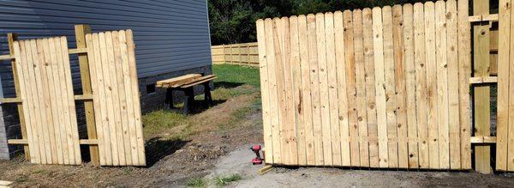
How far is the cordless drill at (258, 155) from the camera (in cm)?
564.1
